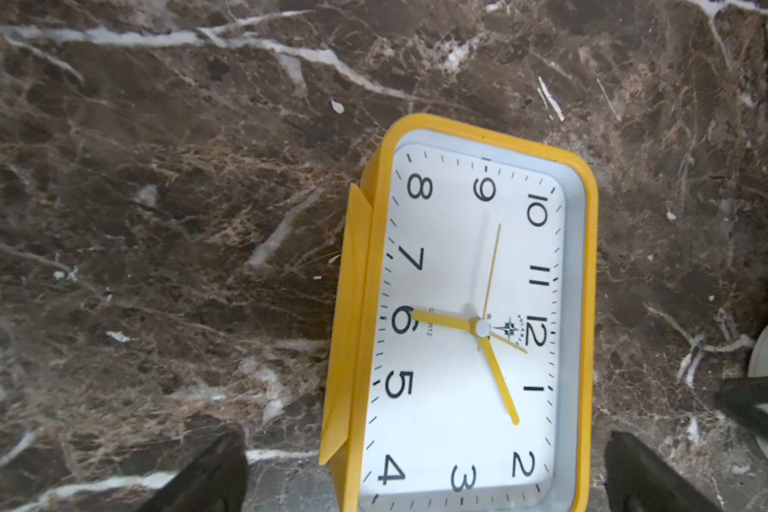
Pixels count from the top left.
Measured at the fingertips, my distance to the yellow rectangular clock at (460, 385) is 52mm.
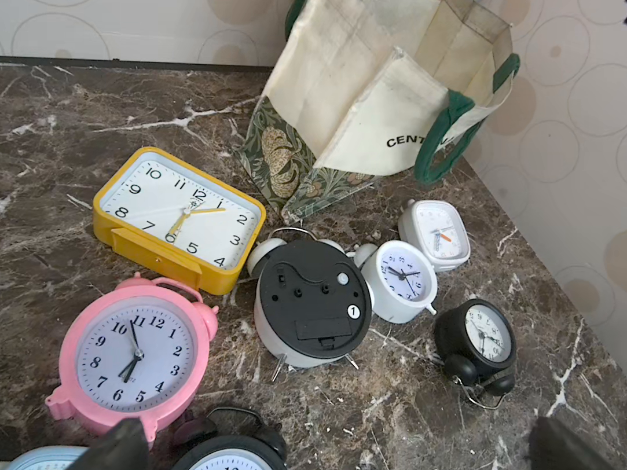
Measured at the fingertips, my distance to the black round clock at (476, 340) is 395mm.
